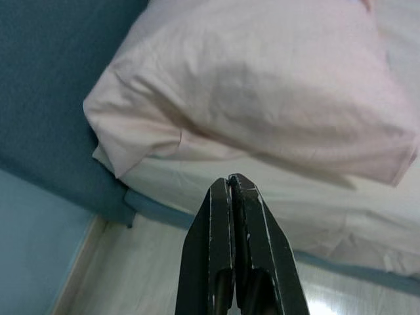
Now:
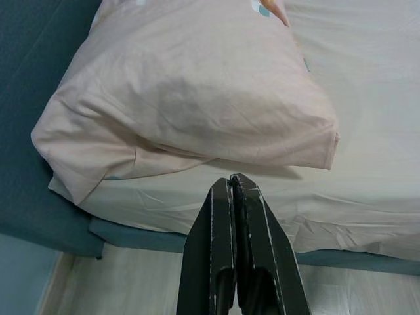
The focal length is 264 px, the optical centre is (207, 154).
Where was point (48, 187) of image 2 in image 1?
[92, 155]
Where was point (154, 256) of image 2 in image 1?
[181, 235]
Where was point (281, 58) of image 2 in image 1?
[360, 51]
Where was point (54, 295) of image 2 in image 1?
[86, 253]
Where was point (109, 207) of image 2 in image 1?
[147, 184]
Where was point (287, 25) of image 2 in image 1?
[370, 10]
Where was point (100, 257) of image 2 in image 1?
[131, 226]
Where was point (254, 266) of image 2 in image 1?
on the gripper
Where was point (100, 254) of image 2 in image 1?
[131, 224]
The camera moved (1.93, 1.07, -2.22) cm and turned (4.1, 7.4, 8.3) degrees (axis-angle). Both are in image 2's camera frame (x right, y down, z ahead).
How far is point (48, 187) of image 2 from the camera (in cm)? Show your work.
In image 1: (92, 155)
Lens distortion: small
With the camera's turn undone = (92, 155) rotated by (-4.1, -7.4, -8.3) degrees = (51, 195)
Disparity in y = 195 - 187 = 8 px, too small to triangulate
Estimated depth ≈ 45.8 cm
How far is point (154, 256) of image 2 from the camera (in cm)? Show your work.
In image 1: (181, 235)
Lens distortion: small
With the camera's turn undone = (181, 235) rotated by (-4.1, -7.4, -8.3) degrees = (159, 263)
Disparity in y = 263 - 256 = 7 px, too small to triangulate
Estimated depth ≈ 77.8 cm
